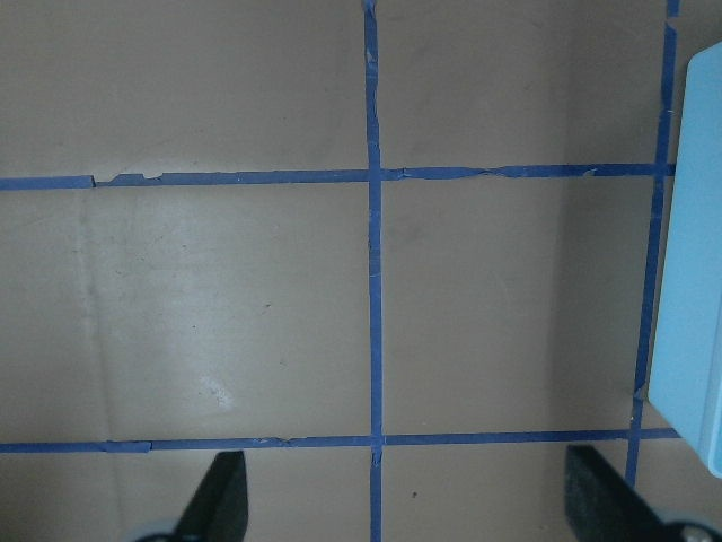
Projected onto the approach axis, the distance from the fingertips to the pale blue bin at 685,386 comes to 25.0 centimetres.
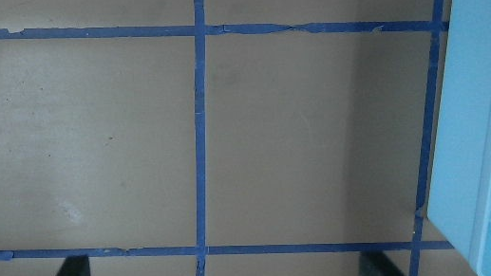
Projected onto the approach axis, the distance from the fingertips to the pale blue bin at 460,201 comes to 25.2 centimetres.
